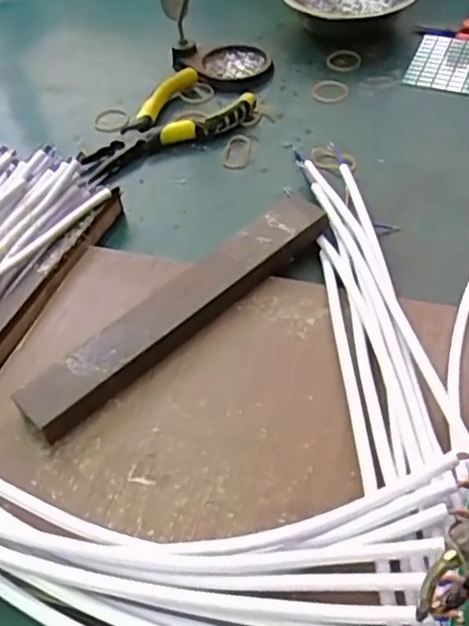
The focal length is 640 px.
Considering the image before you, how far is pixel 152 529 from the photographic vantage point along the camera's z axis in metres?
0.297

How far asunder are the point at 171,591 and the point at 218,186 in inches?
11.42

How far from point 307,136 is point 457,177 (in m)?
0.118

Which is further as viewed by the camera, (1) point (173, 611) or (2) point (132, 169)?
(2) point (132, 169)

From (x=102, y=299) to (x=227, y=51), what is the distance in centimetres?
29.9

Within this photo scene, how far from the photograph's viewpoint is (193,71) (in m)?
0.538

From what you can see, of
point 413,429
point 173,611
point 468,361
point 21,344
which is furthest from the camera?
point 21,344

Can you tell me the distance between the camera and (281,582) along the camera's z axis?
0.848ft

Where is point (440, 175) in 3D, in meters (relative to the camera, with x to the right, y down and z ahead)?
(0.149, -0.099, 0.452)

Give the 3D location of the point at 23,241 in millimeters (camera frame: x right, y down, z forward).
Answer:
(-130, -45, 408)

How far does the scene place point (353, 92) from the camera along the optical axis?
521mm

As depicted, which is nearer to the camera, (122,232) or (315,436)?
(315,436)

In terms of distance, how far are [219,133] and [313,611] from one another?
1.172ft

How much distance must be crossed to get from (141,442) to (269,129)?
27.9 centimetres

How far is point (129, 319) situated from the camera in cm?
36.4

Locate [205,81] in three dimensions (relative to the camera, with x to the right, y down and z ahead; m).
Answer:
(-0.024, -0.200, 0.548)

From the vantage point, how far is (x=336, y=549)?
26.4 cm

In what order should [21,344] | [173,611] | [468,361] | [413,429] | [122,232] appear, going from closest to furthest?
[173,611] → [413,429] → [468,361] → [21,344] → [122,232]

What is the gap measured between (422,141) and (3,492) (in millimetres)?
371

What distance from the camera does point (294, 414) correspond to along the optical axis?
1.073 ft

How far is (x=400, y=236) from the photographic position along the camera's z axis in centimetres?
41.4

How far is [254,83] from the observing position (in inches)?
21.31

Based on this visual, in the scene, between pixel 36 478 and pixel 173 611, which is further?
pixel 36 478
